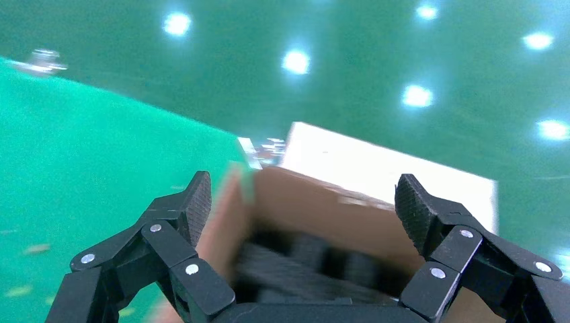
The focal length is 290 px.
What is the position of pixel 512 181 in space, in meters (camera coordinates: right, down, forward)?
(0.397, 0.029, 0.511)

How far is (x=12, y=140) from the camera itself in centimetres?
49.9

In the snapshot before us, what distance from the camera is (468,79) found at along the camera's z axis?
591 millimetres

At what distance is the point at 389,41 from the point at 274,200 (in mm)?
454

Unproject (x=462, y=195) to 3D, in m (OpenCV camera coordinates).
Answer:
(0.296, 0.052, 0.491)

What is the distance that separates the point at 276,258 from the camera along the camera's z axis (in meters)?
0.391

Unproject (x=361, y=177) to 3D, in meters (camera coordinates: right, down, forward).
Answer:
(0.125, 0.021, 0.494)

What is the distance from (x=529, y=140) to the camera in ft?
1.783

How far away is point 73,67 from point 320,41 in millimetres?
494

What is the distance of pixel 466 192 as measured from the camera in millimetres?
494

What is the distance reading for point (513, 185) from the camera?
0.509m

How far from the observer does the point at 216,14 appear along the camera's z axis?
626 millimetres

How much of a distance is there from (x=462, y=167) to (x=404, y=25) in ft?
1.102

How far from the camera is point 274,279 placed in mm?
374

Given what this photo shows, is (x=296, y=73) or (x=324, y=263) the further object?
(x=296, y=73)

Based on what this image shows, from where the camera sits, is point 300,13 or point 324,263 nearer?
point 324,263

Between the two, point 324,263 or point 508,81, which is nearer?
point 324,263

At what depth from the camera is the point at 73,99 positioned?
53.3 centimetres

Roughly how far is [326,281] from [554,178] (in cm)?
46.3

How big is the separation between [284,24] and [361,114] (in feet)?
0.861

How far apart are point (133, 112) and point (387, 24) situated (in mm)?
552
